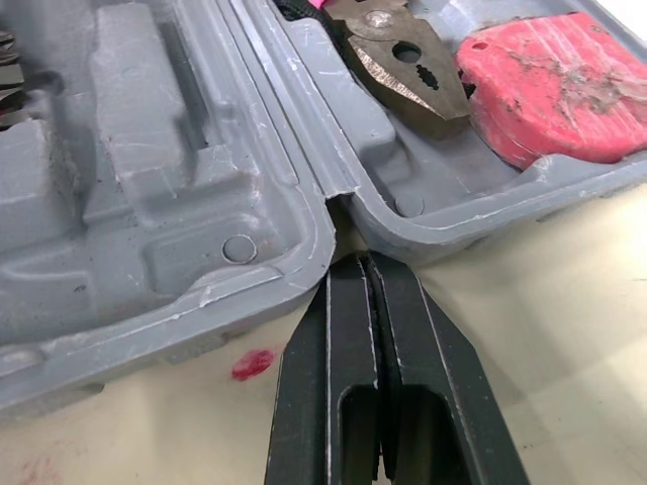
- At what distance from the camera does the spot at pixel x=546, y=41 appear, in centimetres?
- 12.2 cm
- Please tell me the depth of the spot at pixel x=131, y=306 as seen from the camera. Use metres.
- 0.087 m
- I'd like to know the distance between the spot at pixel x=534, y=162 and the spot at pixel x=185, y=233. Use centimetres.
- 9.5 cm
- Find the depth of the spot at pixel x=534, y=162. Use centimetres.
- 11.0 cm
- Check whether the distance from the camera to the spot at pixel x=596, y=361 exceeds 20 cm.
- No
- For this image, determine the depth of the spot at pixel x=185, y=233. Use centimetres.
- 9.5 cm
